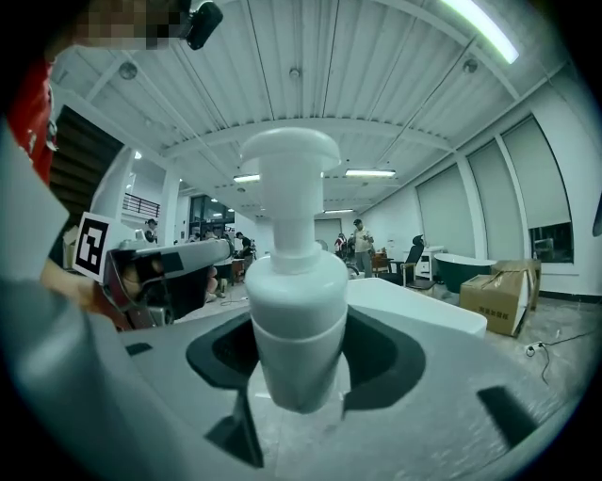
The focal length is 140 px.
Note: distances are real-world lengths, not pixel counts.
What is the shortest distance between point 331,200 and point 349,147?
2.802 metres

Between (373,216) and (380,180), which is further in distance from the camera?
(373,216)

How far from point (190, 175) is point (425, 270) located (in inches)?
237.40

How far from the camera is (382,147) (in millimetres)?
2326

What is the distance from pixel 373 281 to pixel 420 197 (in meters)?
3.358

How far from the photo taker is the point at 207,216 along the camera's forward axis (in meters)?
4.635

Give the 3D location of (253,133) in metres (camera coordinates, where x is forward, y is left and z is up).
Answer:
(1.792, 0.722, 1.628)

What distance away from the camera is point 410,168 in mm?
2960

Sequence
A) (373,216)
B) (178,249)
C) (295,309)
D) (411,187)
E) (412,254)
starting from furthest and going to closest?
(373,216) > (411,187) > (412,254) > (178,249) > (295,309)

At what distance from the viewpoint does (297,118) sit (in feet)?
5.728

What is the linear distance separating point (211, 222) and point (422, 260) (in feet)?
21.436

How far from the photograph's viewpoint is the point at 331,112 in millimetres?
1628

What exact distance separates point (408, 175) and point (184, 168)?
5.815 meters

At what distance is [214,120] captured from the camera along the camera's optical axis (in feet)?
5.090

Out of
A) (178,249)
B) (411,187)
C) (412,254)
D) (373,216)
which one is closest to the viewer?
(178,249)

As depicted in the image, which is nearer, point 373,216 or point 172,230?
point 172,230

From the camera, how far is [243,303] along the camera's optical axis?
2.739m

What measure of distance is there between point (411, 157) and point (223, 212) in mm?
5809

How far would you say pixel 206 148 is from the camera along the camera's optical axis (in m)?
1.883

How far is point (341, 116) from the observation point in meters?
1.689

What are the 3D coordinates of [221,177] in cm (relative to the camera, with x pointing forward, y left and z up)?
(320.8, 204.2, 161.4)

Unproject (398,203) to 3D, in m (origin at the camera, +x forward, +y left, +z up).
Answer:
(4.062, -3.195, 1.197)

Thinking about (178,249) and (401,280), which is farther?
(401,280)
